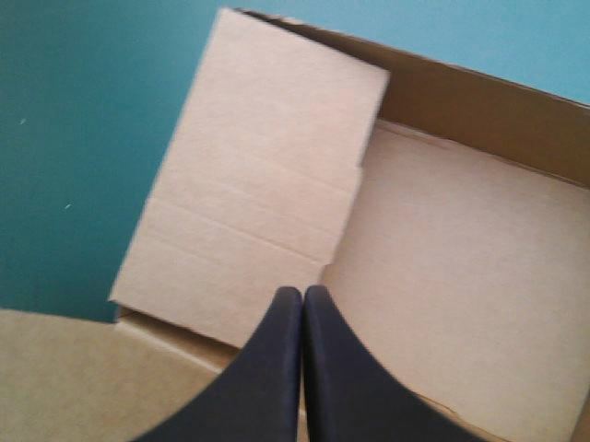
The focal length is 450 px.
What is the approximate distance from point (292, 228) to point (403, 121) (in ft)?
0.452

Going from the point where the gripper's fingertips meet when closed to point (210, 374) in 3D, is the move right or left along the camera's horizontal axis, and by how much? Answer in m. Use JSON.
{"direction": "left", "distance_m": 0.043}

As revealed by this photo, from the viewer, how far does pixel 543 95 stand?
0.750 feet

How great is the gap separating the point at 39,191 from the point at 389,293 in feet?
0.957

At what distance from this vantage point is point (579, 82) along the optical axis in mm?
336

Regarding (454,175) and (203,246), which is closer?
(203,246)

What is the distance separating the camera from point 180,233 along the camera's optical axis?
251 millimetres

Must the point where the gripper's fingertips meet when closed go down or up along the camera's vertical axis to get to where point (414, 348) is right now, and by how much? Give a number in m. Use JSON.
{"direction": "down", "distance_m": 0.071}

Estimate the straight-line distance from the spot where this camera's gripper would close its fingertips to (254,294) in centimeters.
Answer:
12.6

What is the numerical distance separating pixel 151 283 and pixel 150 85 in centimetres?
19.9

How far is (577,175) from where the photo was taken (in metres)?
0.308

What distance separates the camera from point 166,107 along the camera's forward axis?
1.233 feet

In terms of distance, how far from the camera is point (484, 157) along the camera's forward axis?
0.332 meters

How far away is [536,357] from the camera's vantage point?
306 mm

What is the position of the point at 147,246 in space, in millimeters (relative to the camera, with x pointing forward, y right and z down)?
(251, -80, 26)

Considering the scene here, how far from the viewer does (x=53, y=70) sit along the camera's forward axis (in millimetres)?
396

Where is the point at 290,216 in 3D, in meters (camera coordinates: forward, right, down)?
(0.253, -0.002, 0.010)

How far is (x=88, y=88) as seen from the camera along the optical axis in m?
0.388

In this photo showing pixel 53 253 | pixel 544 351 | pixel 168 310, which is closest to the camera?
pixel 168 310

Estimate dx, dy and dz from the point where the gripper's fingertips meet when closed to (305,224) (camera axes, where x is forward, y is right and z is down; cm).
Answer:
(13.0, 0.5, -1.8)

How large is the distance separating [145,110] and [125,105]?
18 mm

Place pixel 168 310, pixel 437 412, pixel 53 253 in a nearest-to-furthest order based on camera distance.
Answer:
pixel 437 412
pixel 168 310
pixel 53 253

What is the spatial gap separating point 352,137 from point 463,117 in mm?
82

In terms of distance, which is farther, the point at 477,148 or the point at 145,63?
the point at 145,63

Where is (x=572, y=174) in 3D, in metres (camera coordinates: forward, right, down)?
(0.310, 0.187, -0.017)

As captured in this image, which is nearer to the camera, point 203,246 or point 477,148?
point 203,246

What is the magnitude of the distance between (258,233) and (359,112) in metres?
0.091
